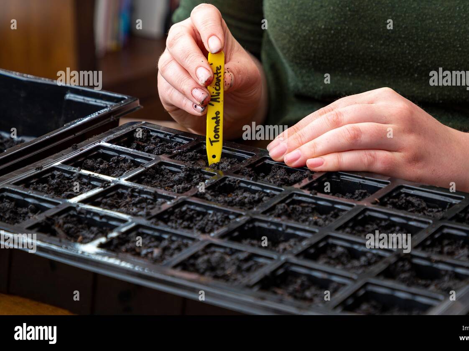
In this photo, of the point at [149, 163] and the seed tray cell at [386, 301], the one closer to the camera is the seed tray cell at [386, 301].
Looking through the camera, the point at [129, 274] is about 24.1 inches away.
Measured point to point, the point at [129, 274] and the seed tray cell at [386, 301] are 6.5 inches apart.
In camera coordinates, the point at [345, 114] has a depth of 30.5 inches.
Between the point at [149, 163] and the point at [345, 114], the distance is 6.4 inches.
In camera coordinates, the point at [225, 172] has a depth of 29.9 inches.
